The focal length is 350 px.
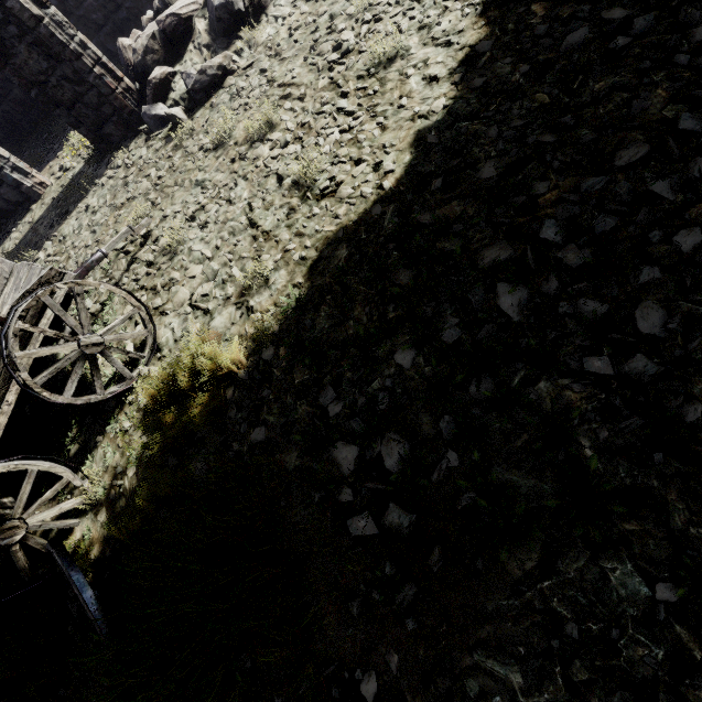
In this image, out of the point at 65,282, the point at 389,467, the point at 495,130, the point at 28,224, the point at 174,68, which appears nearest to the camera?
the point at 389,467

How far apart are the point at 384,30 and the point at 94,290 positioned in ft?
16.5

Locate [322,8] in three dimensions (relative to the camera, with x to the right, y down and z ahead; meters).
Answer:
(-0.42, -4.94, 5.07)

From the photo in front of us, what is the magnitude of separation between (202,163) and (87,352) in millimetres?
3028

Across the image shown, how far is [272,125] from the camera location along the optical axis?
4.45 meters

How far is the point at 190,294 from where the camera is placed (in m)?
3.95

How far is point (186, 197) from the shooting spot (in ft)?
15.5

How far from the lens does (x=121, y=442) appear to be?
3.61m

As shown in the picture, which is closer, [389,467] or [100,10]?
[389,467]

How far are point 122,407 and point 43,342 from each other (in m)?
0.97

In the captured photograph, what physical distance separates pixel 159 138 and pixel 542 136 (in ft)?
19.1

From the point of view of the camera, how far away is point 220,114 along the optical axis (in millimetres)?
5176

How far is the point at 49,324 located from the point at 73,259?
2873 mm

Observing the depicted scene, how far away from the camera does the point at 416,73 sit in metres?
3.65

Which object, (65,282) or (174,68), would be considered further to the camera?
(174,68)

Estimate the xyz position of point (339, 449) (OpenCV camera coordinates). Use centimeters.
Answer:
(-8, 69, 249)

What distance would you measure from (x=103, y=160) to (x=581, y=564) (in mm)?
8628

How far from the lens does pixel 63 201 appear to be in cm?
637

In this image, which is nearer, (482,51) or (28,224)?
(482,51)

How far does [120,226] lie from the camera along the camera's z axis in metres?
5.25

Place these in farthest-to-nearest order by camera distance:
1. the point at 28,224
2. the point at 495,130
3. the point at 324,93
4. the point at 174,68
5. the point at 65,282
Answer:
the point at 28,224
the point at 174,68
the point at 324,93
the point at 65,282
the point at 495,130

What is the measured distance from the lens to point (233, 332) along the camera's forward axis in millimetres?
3448

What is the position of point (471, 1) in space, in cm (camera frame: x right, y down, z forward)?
(126, -367, 369)
